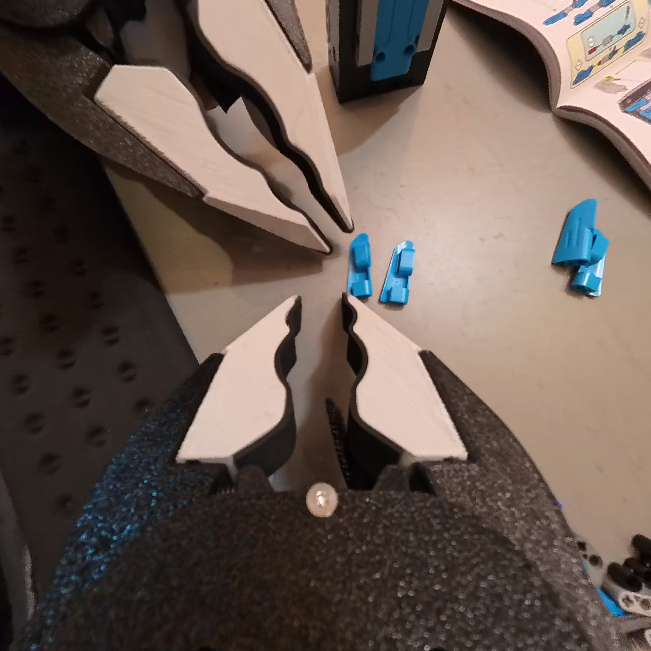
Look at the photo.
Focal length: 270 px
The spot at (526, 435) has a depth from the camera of 14cm.
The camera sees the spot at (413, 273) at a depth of 16cm.
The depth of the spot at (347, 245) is 16cm.
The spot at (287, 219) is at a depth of 12cm.
